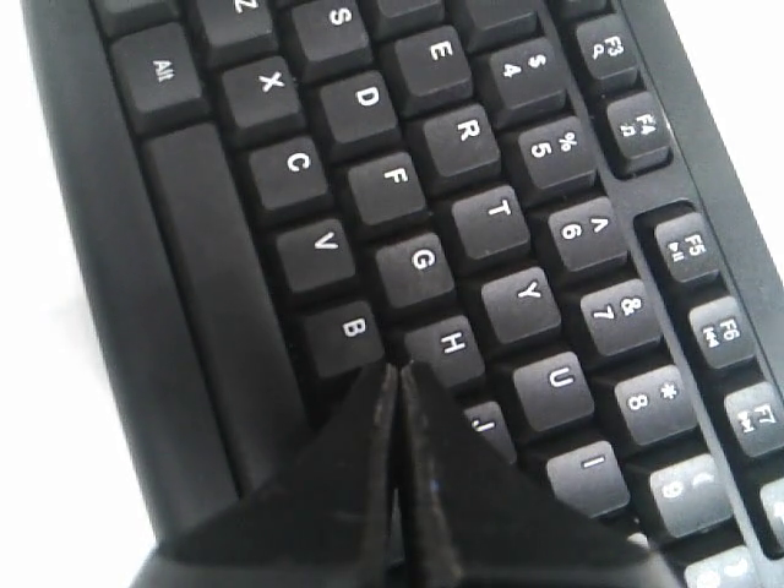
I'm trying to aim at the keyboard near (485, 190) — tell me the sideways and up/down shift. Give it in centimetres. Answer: To aim the arm at the keyboard near (485, 190), jog it 1.9 centimeters right and 4.4 centimeters up.
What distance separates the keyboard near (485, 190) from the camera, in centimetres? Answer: Looking through the camera, the keyboard near (485, 190) is about 13.0 centimeters away.
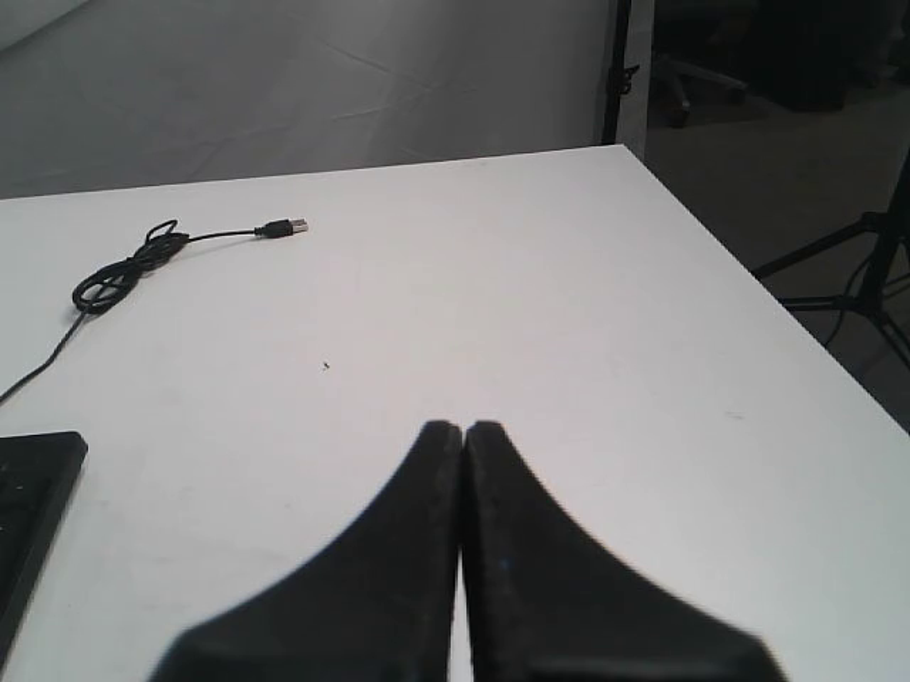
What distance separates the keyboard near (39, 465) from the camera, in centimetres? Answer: Looking through the camera, the keyboard near (39, 465) is about 33.6 centimeters away.
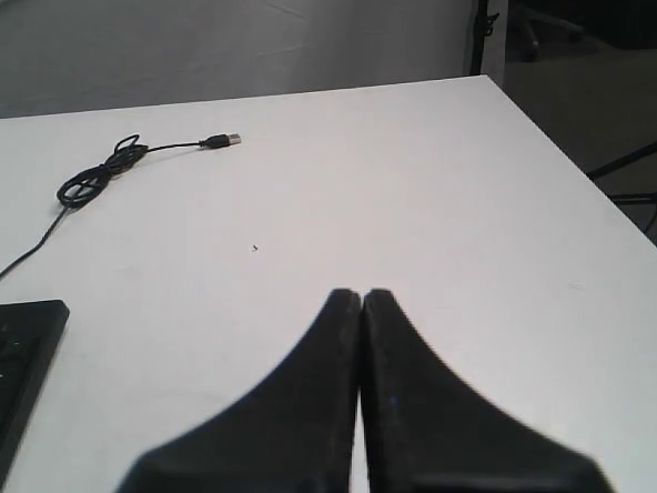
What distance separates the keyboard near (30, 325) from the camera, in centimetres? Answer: Looking through the camera, the keyboard near (30, 325) is about 33.7 centimeters away.
